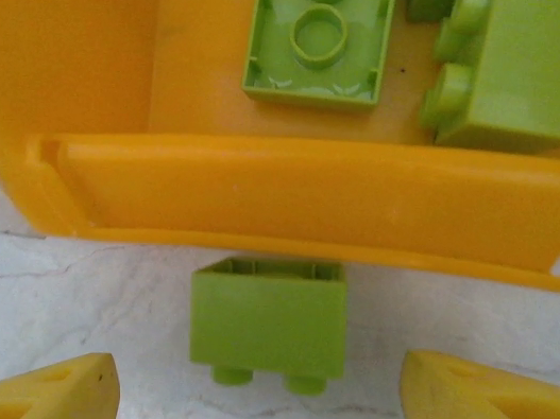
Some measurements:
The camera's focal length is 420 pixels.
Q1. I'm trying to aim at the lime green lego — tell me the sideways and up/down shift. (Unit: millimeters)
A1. 2 mm right and 17 mm up in the end effector's frame.

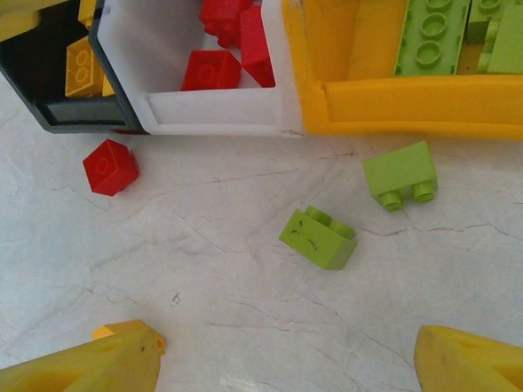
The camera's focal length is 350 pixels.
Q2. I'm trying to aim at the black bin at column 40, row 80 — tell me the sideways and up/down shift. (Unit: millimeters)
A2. 196 mm left and 46 mm up in the end effector's frame.

